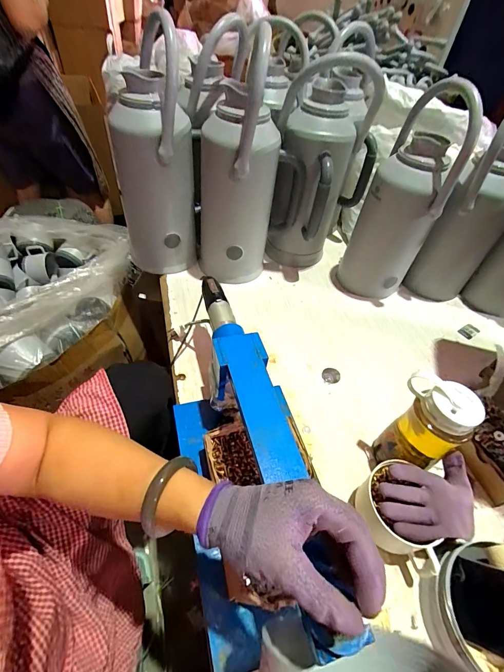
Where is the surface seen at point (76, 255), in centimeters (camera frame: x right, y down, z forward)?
(-56.2, -25.9, 104.4)

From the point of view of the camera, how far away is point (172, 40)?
0.582 meters

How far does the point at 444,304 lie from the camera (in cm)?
85.1

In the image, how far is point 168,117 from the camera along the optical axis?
558mm

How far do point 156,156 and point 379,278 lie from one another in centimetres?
55.1

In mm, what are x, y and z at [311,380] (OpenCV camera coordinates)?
(119, 89, 650)

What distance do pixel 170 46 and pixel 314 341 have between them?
0.635 m

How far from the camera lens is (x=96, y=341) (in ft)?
2.653

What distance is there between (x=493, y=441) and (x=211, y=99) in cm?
83.2

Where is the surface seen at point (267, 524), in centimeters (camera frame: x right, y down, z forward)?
(1.2, 14.0, 24.2)

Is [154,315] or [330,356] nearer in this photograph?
[330,356]

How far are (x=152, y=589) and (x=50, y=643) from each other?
2.255 ft

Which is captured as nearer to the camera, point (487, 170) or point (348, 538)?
point (348, 538)

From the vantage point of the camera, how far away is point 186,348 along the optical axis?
66.7 cm

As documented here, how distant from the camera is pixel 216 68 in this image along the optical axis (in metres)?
0.661

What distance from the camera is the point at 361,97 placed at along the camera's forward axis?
753 mm

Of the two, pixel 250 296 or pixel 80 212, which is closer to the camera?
pixel 250 296

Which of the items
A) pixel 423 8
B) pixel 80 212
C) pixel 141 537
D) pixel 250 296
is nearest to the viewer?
pixel 250 296

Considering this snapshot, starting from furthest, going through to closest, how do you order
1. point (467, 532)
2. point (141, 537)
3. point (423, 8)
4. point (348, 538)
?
point (423, 8)
point (141, 537)
point (467, 532)
point (348, 538)

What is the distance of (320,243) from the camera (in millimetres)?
852

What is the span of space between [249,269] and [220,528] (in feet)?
2.135

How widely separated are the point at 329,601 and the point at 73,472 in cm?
24.8

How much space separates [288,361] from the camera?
0.668 meters
